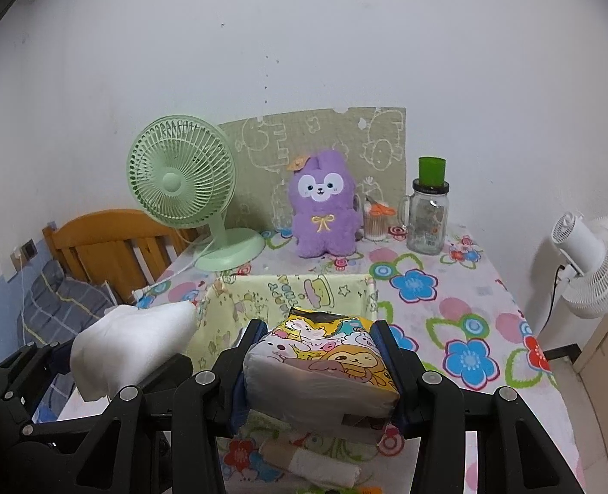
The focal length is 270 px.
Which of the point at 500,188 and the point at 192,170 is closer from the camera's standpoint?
the point at 192,170

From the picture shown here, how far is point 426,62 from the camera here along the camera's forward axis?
0.425m

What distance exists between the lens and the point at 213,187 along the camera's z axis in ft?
1.400

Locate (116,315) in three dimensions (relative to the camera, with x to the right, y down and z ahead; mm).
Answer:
(-119, 41, 132)

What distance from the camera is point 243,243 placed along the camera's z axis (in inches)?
23.14

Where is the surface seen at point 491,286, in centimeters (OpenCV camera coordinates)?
(32.8, 6.6, 37.6)

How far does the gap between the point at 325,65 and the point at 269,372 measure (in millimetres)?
587

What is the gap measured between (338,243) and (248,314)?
24.0 centimetres

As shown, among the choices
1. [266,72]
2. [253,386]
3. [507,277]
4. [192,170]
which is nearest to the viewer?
[253,386]

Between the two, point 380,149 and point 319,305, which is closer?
point 319,305

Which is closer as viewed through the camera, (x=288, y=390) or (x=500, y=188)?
(x=288, y=390)

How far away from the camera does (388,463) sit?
18.3cm

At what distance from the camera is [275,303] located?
0.330m

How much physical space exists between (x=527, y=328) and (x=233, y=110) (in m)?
0.720

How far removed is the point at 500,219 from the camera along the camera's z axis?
1.825ft

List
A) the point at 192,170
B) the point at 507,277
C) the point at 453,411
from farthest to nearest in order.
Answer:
the point at 507,277
the point at 192,170
the point at 453,411

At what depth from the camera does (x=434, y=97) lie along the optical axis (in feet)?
1.515

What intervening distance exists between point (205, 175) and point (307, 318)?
0.373 meters

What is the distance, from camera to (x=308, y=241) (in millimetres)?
522

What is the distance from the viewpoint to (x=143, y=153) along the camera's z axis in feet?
1.276

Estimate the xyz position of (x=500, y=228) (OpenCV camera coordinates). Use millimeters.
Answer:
(523, -56, 568)

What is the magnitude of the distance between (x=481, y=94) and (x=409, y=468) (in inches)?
27.10

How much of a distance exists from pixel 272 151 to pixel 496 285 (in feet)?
1.789
